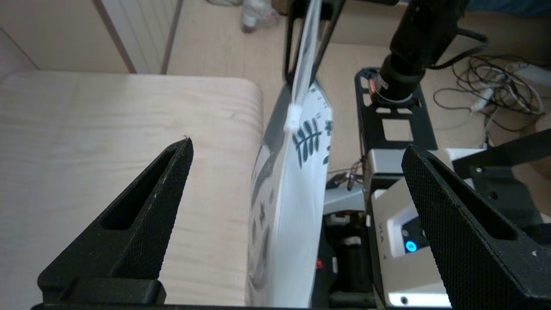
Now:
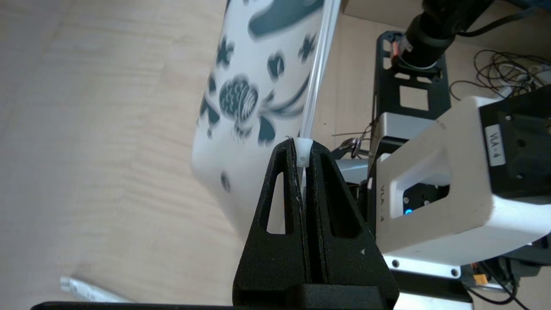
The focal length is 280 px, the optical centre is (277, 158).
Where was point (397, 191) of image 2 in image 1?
[395, 227]
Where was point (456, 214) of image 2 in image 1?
hidden
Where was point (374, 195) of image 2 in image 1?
[374, 233]
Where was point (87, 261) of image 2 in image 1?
out of view
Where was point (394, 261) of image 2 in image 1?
[403, 297]
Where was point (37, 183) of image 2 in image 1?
hidden
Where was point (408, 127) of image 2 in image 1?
[396, 161]
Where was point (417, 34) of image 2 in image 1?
[390, 73]
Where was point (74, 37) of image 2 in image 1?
[74, 139]
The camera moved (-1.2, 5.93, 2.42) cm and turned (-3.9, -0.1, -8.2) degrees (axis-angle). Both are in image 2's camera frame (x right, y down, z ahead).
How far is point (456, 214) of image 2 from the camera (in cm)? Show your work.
In image 1: hidden, so can't triangulate
Depth ≈ 28.2 cm
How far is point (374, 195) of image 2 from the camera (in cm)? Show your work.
In image 1: (374, 233)
Lens distortion: small
Without the rotation = (374, 233) rotated by (3.9, 0.1, 8.2) degrees = (363, 226)
Disparity in y = 226 - 195 = 31 px
Pixels from centre = 226 - 158 = 68 px
Depth = (focal length * move down - pixels from centre * move ahead) / disparity = (280 * 5.93 - 68 * 2.42) / 31 = (1660.4 - 164.56) / 31 = 1495.84 / 31 = 48.3 cm
